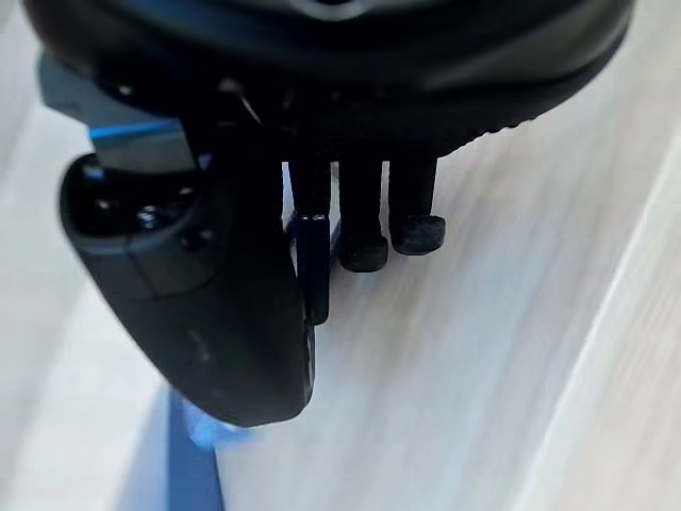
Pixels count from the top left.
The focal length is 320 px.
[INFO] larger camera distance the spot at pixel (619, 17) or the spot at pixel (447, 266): The spot at pixel (447, 266).
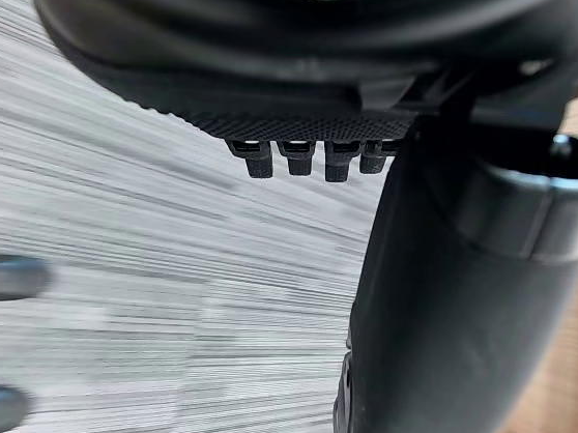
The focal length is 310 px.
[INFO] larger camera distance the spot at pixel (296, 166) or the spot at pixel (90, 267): The spot at pixel (90, 267).
